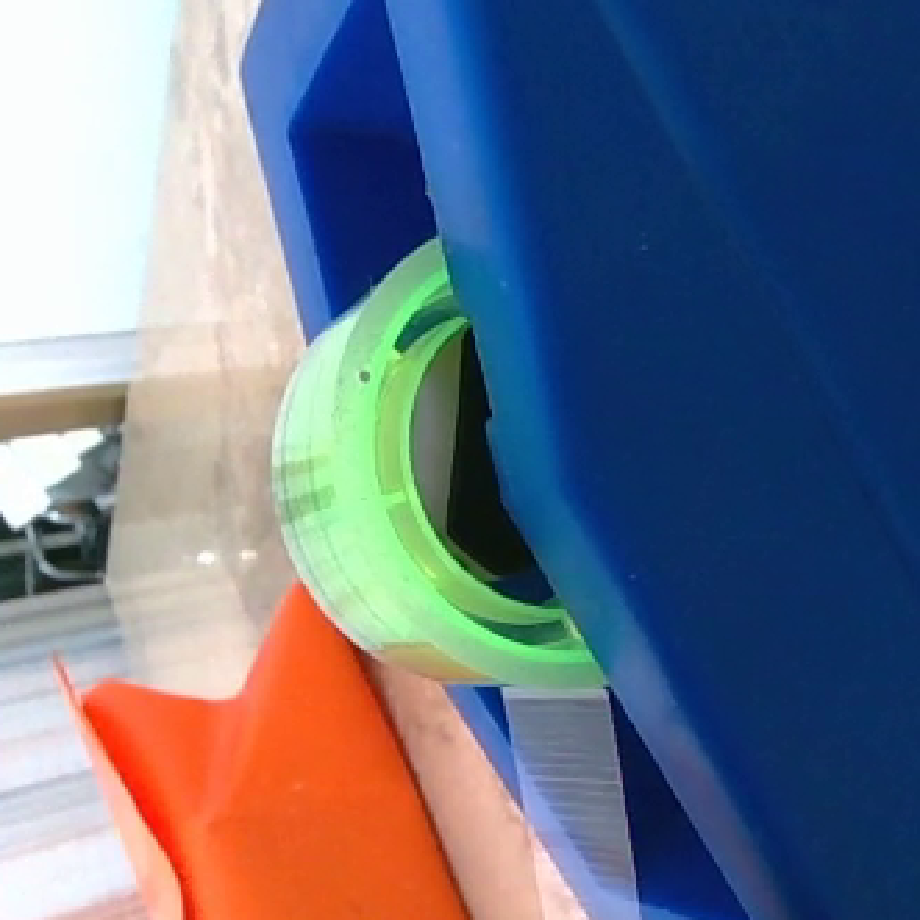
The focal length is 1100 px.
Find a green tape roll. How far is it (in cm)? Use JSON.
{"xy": [376, 560], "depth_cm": 8.9}
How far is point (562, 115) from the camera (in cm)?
8.0
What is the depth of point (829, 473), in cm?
8.8
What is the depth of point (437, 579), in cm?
8.9
